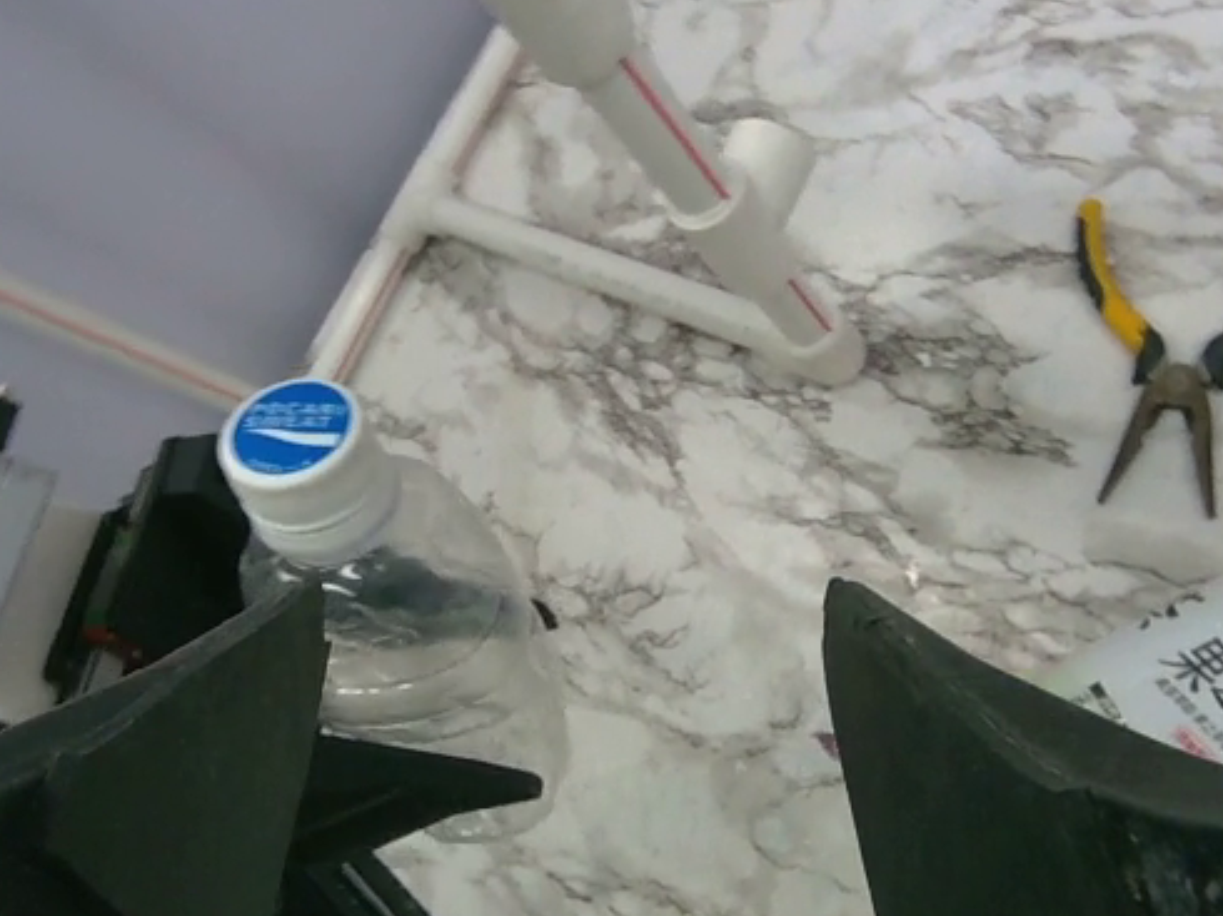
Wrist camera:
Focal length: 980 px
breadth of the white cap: 29 millimeters
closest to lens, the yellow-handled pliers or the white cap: The white cap
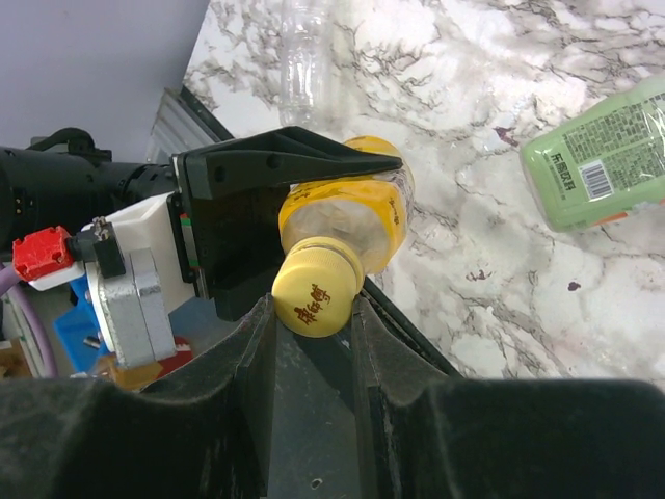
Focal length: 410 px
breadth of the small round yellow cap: 27 millimeters
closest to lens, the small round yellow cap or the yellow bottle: The small round yellow cap
